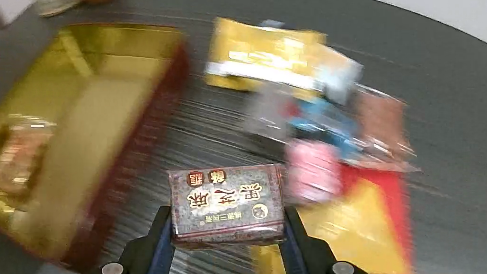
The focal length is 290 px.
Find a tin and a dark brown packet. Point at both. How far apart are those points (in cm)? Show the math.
Tin: pixel (153, 121), depth ≈ 23.0 cm
Dark brown packet: pixel (227, 203), depth ≈ 10.5 cm
Difference across the image ≈ 7.0 cm
Depth difference = 23.0 − 10.5 = 12.5 cm
Total distance = √(difference across the image² + depth difference²) = √(7.0² + 12.5²) = 14.3 cm
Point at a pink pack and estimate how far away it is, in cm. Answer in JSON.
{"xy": [311, 169], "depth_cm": 20.0}
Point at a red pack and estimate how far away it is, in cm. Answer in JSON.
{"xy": [394, 197], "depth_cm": 19.1}
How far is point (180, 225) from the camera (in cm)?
10.2
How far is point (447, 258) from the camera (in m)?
0.169
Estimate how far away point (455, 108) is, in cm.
25.1
